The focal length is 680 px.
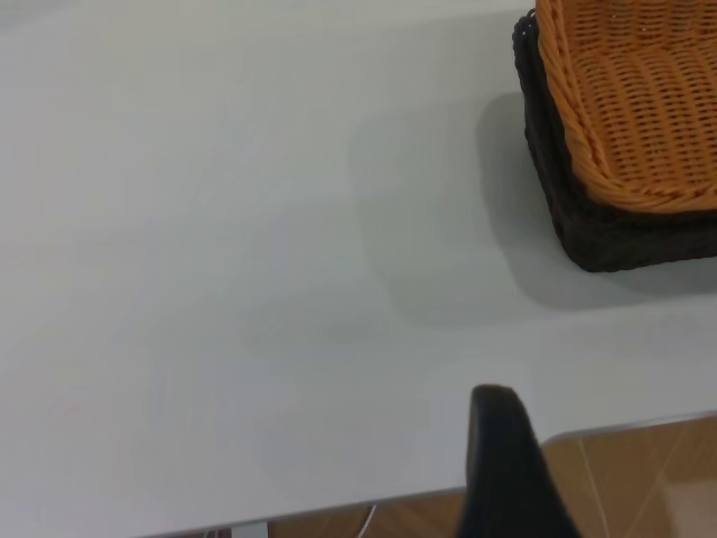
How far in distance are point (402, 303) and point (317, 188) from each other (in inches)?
4.82

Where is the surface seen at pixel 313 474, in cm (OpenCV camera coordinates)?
(-3.5, 13.2, 45.8)

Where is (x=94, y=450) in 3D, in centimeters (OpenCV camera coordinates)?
(-18.4, 11.7, 46.9)

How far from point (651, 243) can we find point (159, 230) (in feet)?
1.183

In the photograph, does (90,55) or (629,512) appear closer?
(90,55)

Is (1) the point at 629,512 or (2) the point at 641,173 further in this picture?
(1) the point at 629,512

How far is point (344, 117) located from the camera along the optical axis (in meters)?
0.588

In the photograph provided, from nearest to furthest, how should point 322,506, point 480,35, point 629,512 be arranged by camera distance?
point 322,506, point 480,35, point 629,512

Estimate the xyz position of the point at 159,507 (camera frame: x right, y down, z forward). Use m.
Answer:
(-0.135, 0.150, 0.452)

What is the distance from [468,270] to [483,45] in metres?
0.227

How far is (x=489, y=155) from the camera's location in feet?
1.858

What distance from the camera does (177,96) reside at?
0.602 meters

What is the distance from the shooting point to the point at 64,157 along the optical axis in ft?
1.890

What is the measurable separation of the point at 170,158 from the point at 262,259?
0.415 feet

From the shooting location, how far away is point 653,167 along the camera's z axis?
50.1cm

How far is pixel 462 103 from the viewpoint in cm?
59.1

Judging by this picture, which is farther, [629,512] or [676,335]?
[629,512]

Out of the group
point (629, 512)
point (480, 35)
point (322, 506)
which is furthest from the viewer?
point (629, 512)

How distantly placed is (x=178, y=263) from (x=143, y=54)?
221 mm

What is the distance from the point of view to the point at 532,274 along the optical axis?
20.36 inches

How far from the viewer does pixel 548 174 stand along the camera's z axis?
45.6cm

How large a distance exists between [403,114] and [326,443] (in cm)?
28.5

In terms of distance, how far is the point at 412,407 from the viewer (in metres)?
0.476
